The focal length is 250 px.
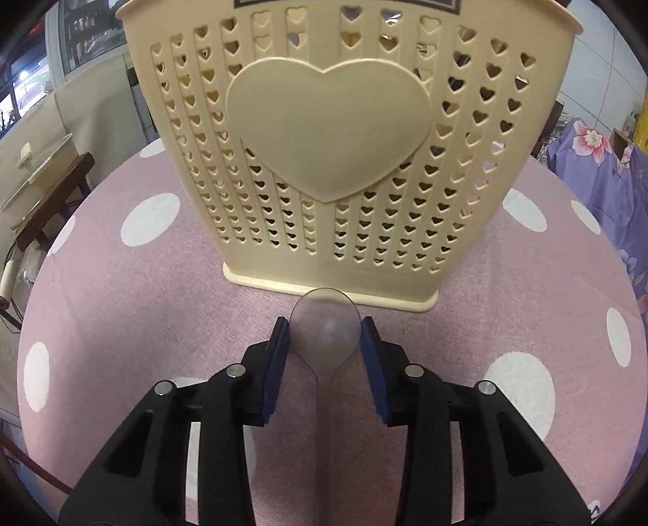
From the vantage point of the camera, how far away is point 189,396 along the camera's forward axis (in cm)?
6.7

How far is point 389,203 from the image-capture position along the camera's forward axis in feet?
0.270

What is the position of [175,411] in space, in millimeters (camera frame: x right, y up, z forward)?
(-48, -48, 58)

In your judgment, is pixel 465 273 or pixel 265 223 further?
pixel 465 273

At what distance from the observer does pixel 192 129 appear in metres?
0.066

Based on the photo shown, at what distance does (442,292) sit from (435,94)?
12.2 centimetres

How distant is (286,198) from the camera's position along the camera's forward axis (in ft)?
0.298

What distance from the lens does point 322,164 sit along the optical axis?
0.072 m

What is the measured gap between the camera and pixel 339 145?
65 mm

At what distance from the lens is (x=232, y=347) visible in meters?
0.122

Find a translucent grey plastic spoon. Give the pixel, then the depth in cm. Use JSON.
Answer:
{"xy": [325, 327], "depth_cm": 12.3}

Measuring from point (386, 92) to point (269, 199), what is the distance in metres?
0.058

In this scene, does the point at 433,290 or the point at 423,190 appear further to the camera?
the point at 433,290

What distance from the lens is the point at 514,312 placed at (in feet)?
0.429

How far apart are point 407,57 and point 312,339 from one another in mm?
120

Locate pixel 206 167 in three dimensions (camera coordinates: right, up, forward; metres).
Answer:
(-0.044, 0.035, 0.080)

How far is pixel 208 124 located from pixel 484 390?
0.126 meters

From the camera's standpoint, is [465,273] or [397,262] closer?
[397,262]
